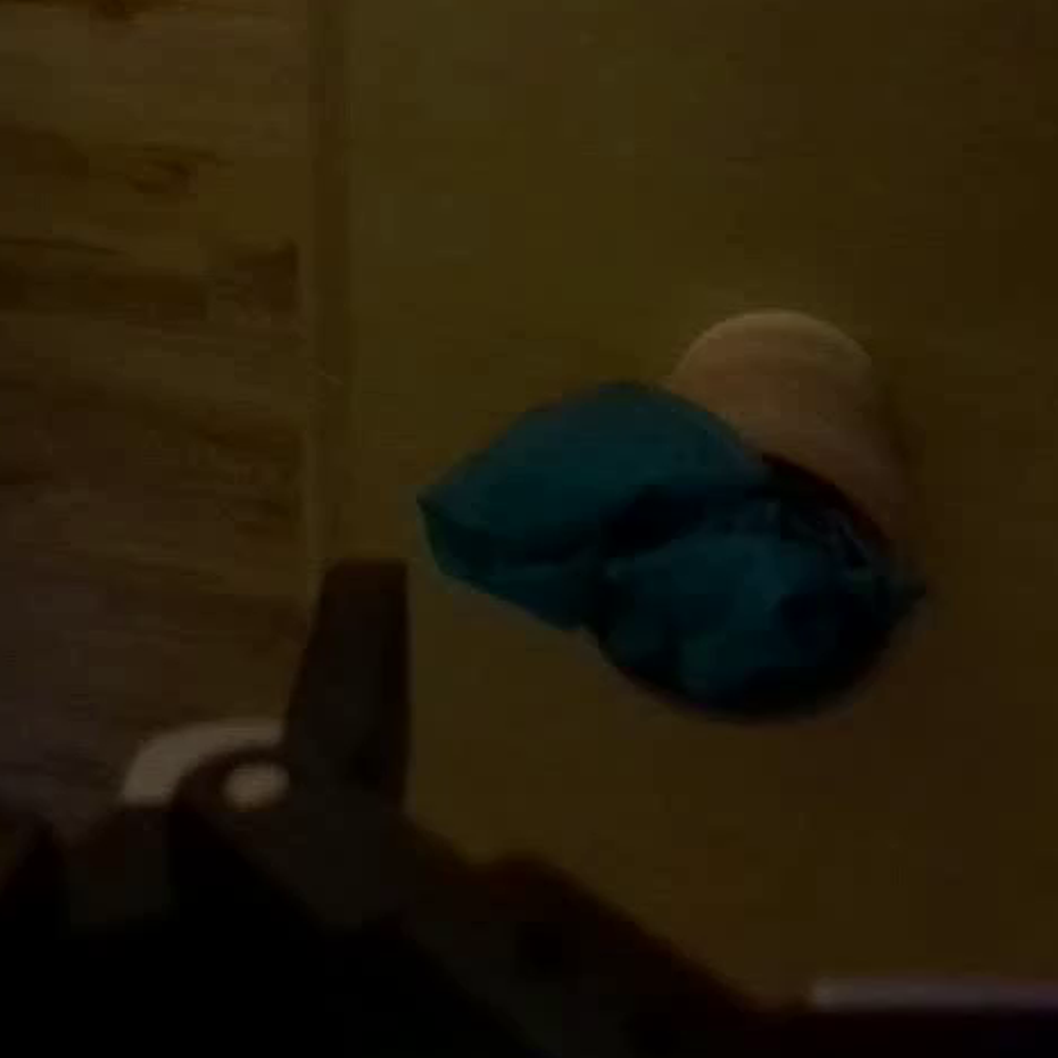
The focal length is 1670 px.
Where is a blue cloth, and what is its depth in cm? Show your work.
Location: (622, 524)
Endpoints: (492, 446), (875, 655)
Span in pixels = sqrt((875 - 492)^2 + (655 - 446)^2) = 436 px
Real span ≈ 13.2 cm
Depth = focal length * real span / span in pixels = 1670 * 13.2 / 436 = 50.6 cm
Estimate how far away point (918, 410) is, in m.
0.609
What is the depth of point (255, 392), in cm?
158.7
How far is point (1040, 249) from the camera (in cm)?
57.0
